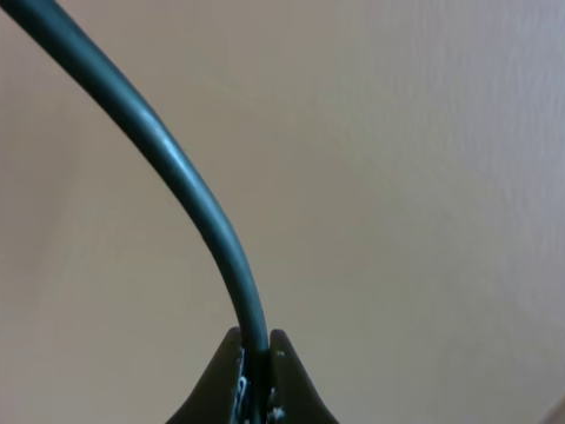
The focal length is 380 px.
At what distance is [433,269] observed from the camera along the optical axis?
1.242 ft

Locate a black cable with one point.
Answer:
(194, 189)

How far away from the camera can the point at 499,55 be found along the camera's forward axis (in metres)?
0.318

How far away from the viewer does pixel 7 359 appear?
52.8 cm

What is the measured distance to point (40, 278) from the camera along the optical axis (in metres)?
0.475

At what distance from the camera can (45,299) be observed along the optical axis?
48.2cm

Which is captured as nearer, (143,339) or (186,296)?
(186,296)

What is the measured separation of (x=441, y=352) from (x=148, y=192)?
0.353m

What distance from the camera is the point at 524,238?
0.357 meters

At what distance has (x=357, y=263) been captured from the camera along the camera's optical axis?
390 millimetres

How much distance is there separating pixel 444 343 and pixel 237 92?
32.7 cm

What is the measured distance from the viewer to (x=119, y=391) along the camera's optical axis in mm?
496

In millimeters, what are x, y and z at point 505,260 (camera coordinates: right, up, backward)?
(207, -46, -365)

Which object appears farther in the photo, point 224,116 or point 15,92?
point 15,92

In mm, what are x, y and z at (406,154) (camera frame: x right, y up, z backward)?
(112, 52, -353)

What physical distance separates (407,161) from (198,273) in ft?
0.814

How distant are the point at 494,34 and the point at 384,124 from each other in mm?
107
